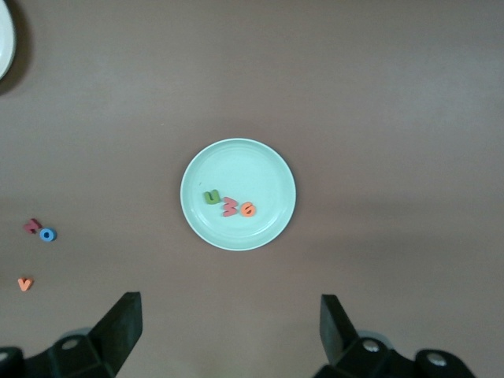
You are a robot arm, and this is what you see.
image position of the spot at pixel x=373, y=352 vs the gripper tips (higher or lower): lower
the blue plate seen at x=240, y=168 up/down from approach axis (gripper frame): up: 5.3 cm
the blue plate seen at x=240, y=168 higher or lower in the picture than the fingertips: higher
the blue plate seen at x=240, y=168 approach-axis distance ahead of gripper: 38.2 cm
